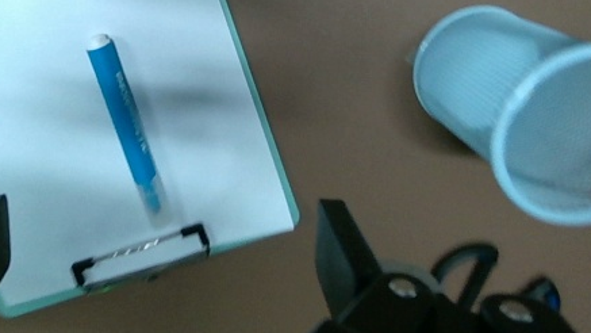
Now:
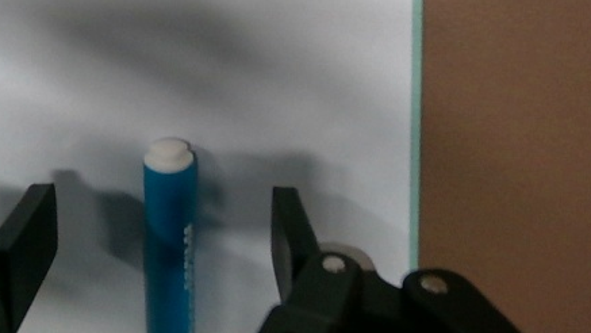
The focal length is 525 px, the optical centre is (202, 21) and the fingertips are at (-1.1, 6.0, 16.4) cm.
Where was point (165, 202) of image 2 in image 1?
[102, 64]
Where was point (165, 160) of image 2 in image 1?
[94, 43]
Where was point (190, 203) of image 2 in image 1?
[113, 62]
